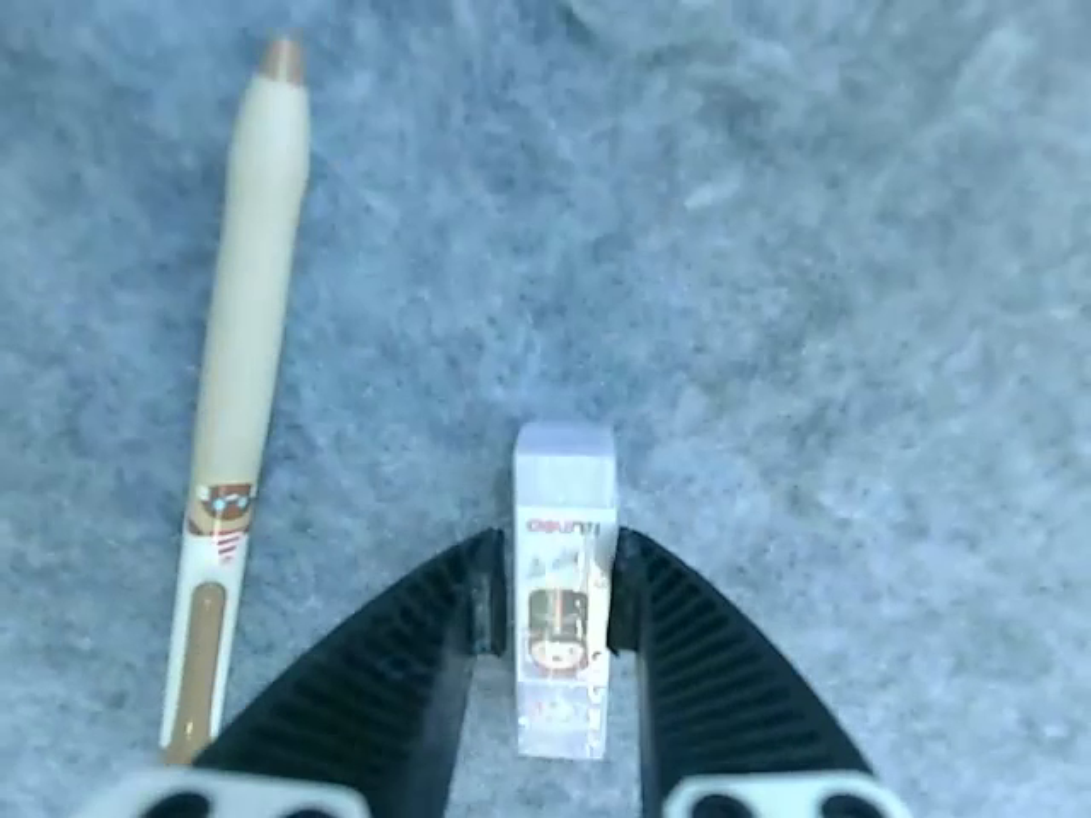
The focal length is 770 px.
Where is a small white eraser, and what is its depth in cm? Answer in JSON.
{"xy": [563, 483], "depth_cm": 11.6}
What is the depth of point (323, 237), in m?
0.122
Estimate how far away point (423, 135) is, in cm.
11.7
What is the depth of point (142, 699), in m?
0.154
